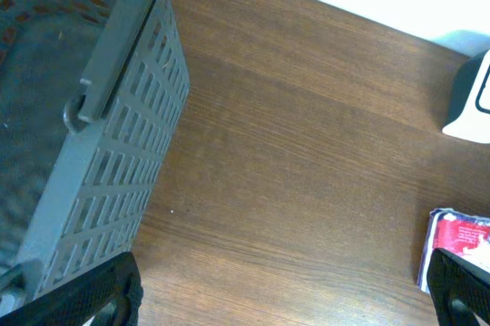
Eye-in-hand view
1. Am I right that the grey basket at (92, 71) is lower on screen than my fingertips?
No.
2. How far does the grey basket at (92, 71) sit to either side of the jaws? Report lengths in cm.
Best guess: 11.2 cm to the left.
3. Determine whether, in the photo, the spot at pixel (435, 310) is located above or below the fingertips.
In the photo, the spot at pixel (435, 310) is below the fingertips.
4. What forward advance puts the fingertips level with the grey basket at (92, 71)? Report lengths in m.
0.103 m in the pointing direction.
